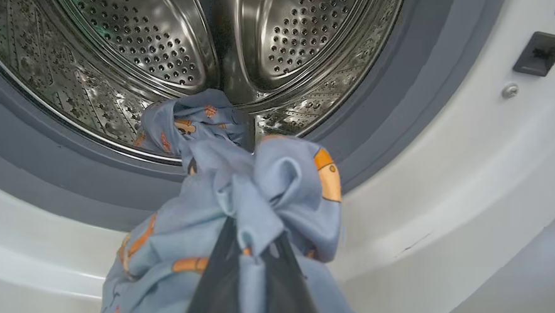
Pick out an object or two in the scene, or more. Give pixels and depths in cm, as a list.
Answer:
- clothes [287, 184]: 9.6 cm

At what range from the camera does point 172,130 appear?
11.35 inches

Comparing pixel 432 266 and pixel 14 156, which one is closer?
pixel 14 156

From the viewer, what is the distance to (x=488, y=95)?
17.4 centimetres

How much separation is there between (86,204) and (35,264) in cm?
8.1

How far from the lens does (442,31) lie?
149 millimetres

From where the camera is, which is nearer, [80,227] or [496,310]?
[80,227]

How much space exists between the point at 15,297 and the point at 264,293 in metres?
0.270

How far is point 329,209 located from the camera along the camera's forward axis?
108 mm

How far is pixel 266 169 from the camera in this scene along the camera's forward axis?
0.306 ft

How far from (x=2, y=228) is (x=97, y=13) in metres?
0.352

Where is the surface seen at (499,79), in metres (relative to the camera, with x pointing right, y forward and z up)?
(0.119, 0.168, 0.041)

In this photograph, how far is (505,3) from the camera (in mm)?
144

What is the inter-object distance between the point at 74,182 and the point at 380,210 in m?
0.213

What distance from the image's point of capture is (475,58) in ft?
0.519

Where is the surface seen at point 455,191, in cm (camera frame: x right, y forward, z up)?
(12.1, 21.3, -2.4)

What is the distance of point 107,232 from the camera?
0.216 meters
